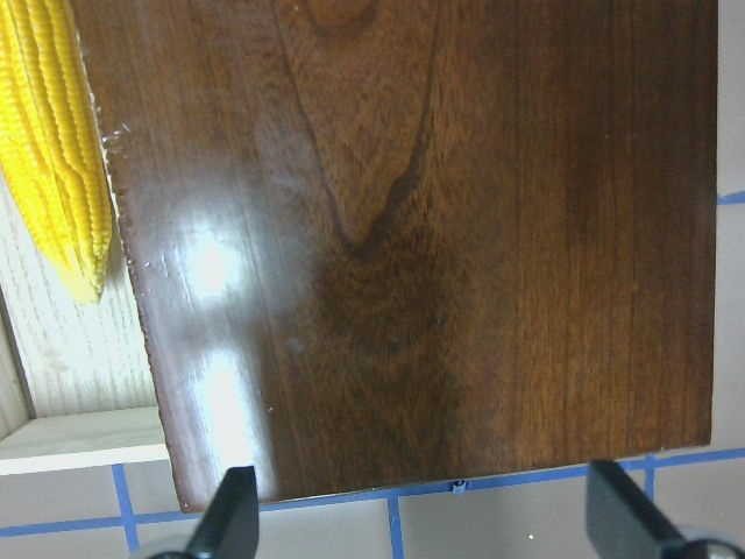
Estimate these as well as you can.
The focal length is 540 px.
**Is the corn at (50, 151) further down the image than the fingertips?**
No

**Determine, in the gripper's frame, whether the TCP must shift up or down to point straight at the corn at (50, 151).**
Up

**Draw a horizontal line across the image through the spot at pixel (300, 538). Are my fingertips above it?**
Yes

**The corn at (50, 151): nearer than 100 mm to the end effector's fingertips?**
No

